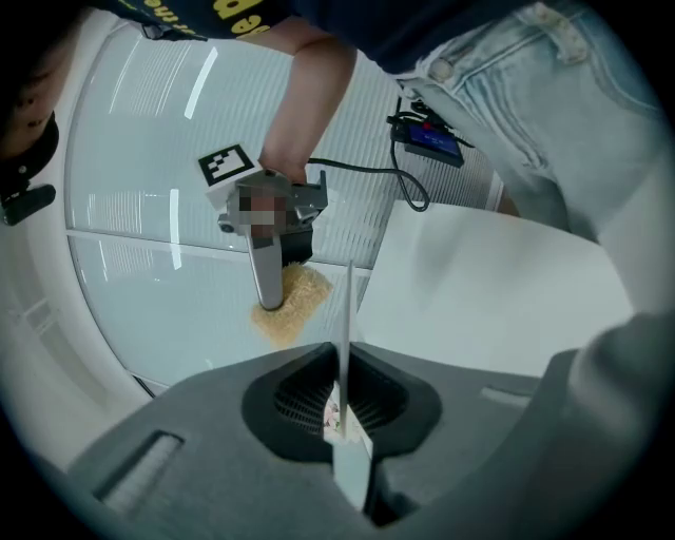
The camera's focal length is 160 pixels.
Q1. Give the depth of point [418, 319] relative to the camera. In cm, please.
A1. approx. 35.0 centimeters

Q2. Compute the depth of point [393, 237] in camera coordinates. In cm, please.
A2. approx. 49.1 centimeters

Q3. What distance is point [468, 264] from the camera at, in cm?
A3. approx. 25.2 centimeters

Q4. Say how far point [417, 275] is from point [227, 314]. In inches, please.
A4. approx. 27.3 inches

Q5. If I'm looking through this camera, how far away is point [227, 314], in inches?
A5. approx. 21.9 inches

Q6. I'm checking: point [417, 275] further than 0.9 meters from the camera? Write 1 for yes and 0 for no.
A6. 0

